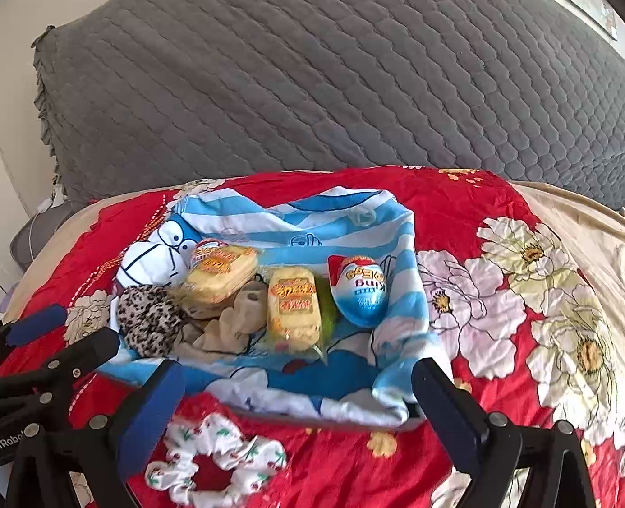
Find the distance between the point at <282, 92> and the camera. -> 0.462 m
Of the point at <484, 356> and the point at <365, 420>, which lies nearer to the camera? -> the point at <365, 420>
Tell me the distance from the viewpoint to the point at <346, 108>. -> 0.476 m
What's the camera's distance to the point at <264, 74>? -> 0.442 m
What's the range from the camera to the point at <518, 219>? -> 0.312 m
The point at <438, 94> is how far from the camera? -> 0.443 m
